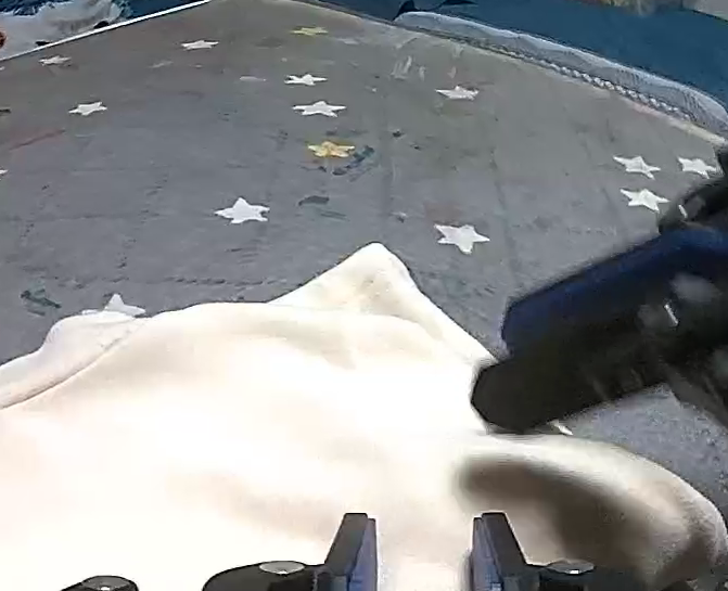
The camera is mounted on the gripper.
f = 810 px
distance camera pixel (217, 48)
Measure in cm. 56.6
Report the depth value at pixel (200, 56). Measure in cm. 54.7
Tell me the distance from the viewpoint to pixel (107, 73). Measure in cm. 52.5
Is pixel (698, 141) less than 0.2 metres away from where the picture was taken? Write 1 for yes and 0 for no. 0
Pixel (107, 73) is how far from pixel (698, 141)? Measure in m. 0.386
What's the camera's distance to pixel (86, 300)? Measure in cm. 29.3
